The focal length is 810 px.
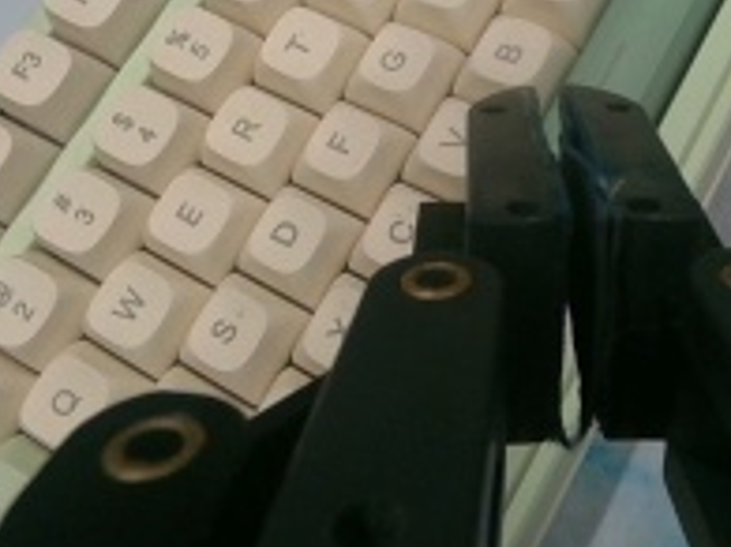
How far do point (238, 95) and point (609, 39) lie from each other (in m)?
0.070

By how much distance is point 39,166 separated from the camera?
0.168 metres

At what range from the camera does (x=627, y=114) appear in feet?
0.326

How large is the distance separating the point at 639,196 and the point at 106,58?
12.5 centimetres

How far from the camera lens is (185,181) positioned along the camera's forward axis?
154mm

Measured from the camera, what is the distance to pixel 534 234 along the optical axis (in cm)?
8.1

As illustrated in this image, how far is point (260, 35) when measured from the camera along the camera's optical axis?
0.537 feet

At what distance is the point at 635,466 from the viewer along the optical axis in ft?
0.467

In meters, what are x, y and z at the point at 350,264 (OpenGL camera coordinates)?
(-0.002, 0.002, -0.144)

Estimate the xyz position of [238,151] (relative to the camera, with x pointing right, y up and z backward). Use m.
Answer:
(-0.023, 0.022, -0.153)

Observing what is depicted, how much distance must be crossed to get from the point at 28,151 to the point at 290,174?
0.171 feet

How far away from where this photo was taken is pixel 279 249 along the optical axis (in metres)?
0.145

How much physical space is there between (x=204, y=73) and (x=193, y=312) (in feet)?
0.148

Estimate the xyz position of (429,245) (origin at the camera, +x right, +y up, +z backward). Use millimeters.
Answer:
(8, 3, -94)

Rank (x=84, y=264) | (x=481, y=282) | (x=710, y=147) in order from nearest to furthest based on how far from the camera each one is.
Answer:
(x=481, y=282), (x=710, y=147), (x=84, y=264)

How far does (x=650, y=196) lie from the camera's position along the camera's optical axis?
8.2 centimetres

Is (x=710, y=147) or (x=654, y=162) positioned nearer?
(x=654, y=162)

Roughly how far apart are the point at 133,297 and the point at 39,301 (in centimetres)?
1.7

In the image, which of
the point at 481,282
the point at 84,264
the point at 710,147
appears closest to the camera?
the point at 481,282

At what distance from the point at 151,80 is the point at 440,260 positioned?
4.22 inches

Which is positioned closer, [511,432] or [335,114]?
[511,432]

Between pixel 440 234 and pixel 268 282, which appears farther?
pixel 268 282

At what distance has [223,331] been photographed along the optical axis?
14.4cm
